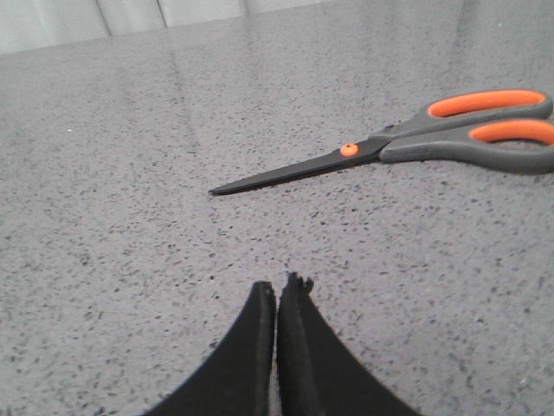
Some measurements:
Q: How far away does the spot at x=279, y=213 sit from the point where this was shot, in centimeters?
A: The depth is 21.3 cm.
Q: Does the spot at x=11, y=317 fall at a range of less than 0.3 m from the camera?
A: yes
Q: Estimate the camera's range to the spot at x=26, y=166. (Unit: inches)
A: It's 11.3 in away.
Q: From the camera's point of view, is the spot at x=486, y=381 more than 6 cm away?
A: yes
